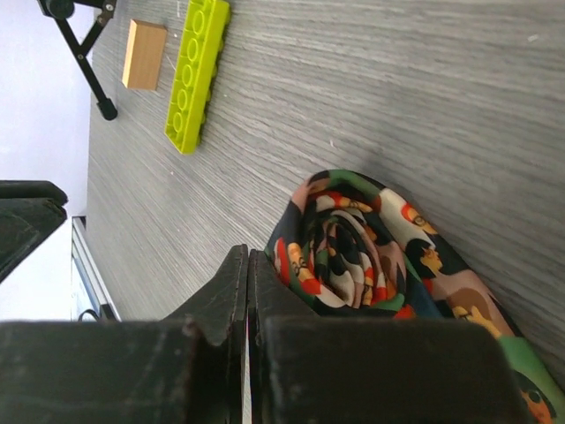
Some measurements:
1. Depth check: is the spot at pixel (408,188) in front of the spot at pixel (496,243) from the camera's point of view?
[A] Yes
[B] No
B
2. Depth check: is the spot at pixel (484,311) in front of the spot at pixel (106,87) from the camera's point of view?
[A] Yes
[B] No
A
3. Depth check: is the spot at pixel (243,42) in front of the spot at pixel (498,145) from the camera's point of view?
[A] Yes
[B] No
B
4. How far is the spot at pixel (277,329) from me, looking through this camera?
[A] 0.6 cm
[B] 1.9 cm
[C] 1.0 cm
[D] 3.5 cm
D
5. Length of the straight line joining the spot at pixel (498,145) and the spot at pixel (484,311)?
[A] 1.2 cm
[B] 2.5 cm
[C] 5.0 cm
[D] 9.9 cm
C
6. What's the spatial distance between the spot at pixel (106,87) and the spot at pixel (408,188)?
[A] 39.3 cm
[B] 8.9 cm
[C] 18.7 cm
[D] 4.2 cm
A
